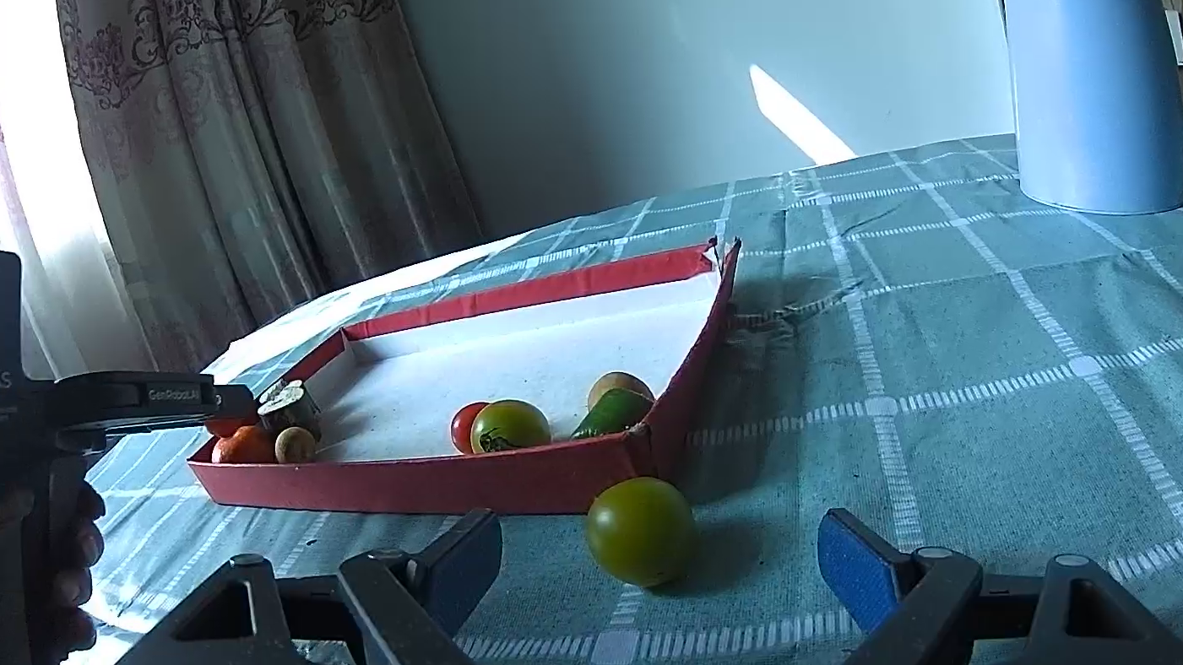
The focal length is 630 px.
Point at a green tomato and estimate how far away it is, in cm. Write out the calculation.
Position in the image: (641, 527)
Endpoints: (622, 481), (659, 583)
Size in pixels = sqrt((659 - 622)^2 + (583 - 481)^2) = 109 px
Real size ≈ 3.4 cm
Distance = focal length * real size / size in pixels = 630 * 3.4 / 109 = 19.7 cm
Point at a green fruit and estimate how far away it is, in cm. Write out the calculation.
Position in the image: (509, 424)
Endpoints: (471, 429), (546, 419)
Size in pixels = sqrt((546 - 471)^2 + (429 - 419)^2) = 76 px
Real size ≈ 3.2 cm
Distance = focal length * real size / size in pixels = 630 * 3.2 / 76 = 26.5 cm
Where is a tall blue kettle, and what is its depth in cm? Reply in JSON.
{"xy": [1100, 127], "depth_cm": 33.0}
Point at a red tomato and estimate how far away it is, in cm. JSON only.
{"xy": [463, 420], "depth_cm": 28.5}
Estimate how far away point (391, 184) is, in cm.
127.2
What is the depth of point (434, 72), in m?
1.313
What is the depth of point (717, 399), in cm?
28.3
